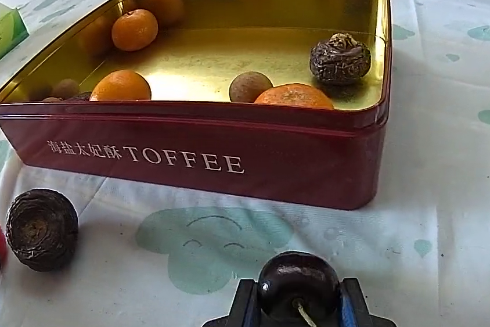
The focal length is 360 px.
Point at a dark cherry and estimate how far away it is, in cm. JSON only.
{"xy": [298, 285], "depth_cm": 11.1}
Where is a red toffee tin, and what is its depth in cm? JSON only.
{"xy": [195, 160], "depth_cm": 15.0}
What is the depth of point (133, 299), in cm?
13.1
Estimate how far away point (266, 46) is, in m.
0.25
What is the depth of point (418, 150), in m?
0.18
